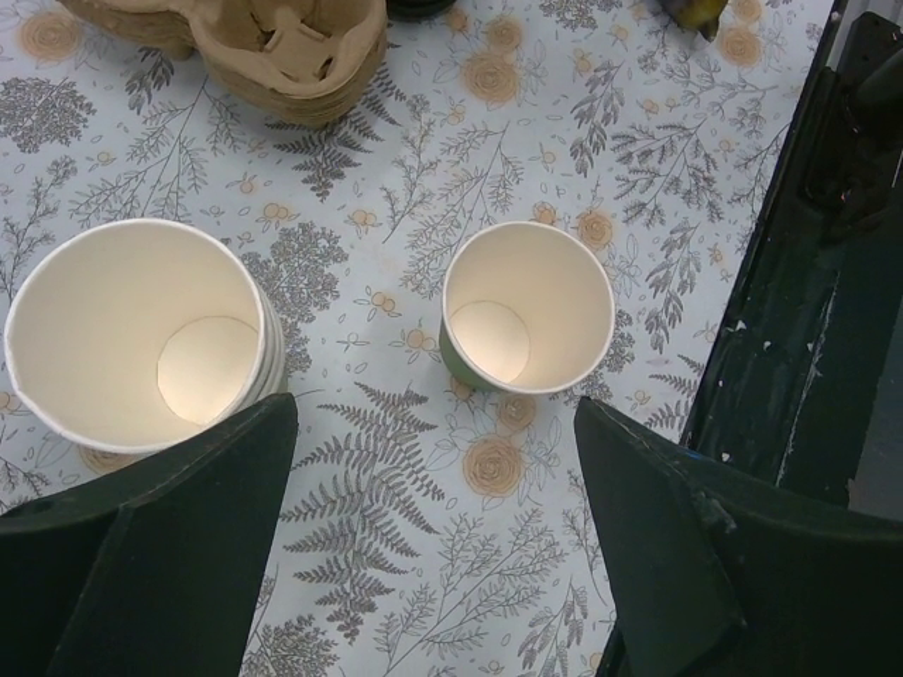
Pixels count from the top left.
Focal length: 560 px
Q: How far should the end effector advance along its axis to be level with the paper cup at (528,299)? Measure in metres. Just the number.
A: 0.168
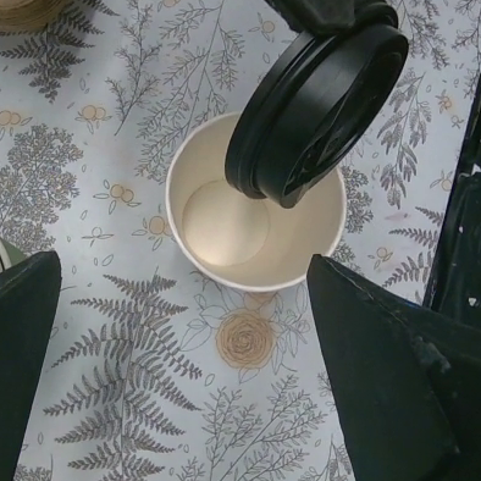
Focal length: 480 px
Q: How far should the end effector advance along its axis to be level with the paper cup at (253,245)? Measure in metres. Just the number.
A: 0.114
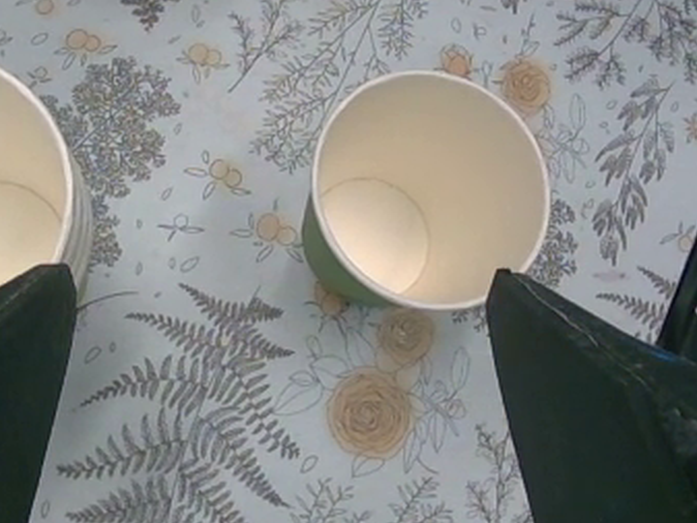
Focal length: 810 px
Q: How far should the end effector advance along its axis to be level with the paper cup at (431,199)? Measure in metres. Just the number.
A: 0.162
